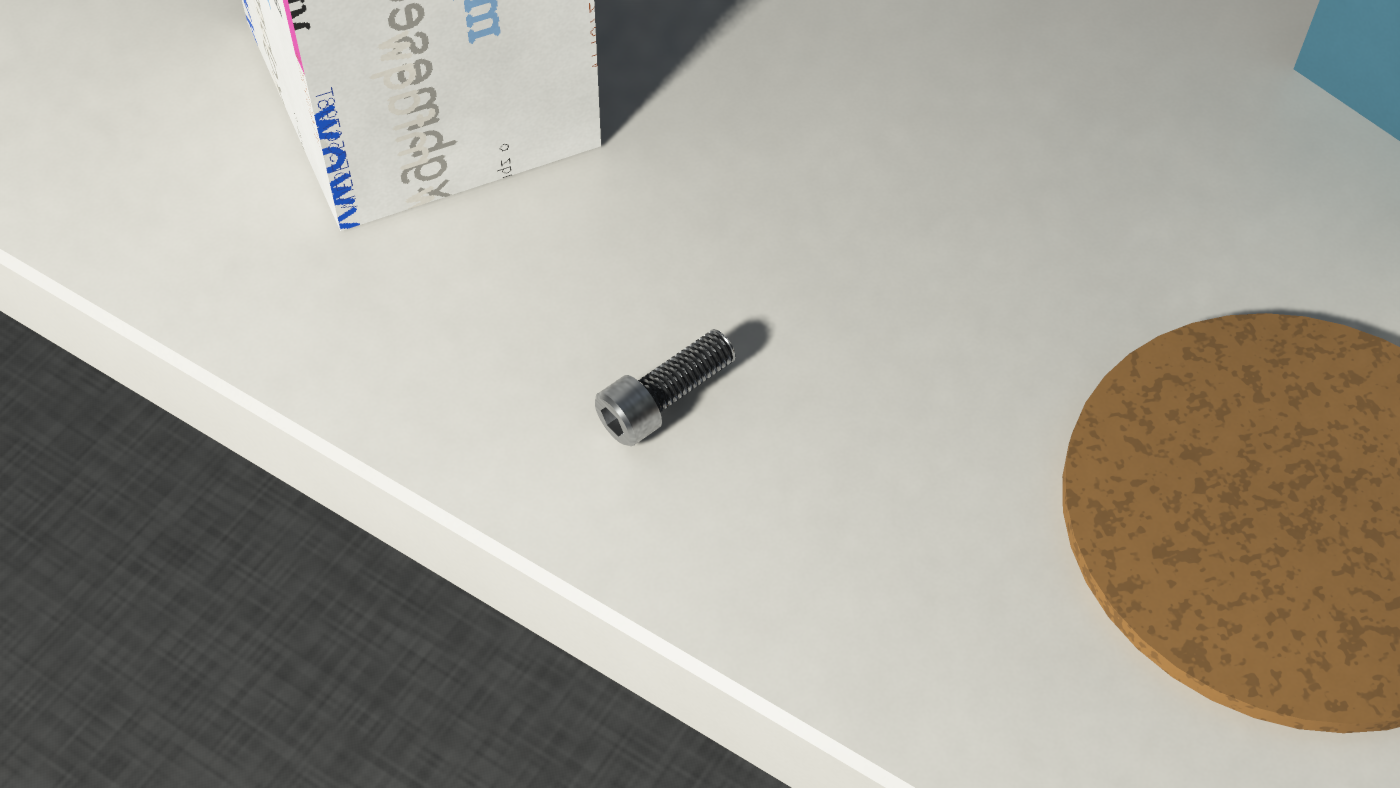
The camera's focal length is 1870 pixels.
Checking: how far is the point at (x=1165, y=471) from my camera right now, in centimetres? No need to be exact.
36 cm.

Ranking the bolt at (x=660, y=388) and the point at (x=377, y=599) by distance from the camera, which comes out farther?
The point at (x=377, y=599).

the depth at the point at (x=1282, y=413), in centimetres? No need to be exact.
37 cm.

